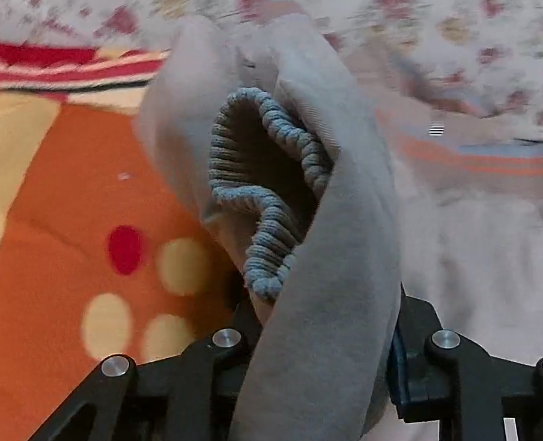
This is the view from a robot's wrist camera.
i need the depth for point (109, 326)
I need it in inches.
7.7

Estimate depth: point (498, 294). I need it in inches.
8.5

Need depth of point (100, 95) from the camera. I need it in inches.
10.6

What is the depth value of point (233, 423) in inches?
2.7

whether point (250, 392) is farther from the viewer than point (442, 130)
Answer yes or no.
no

camera to point (516, 225) distance pls
I need it in inches.
9.7

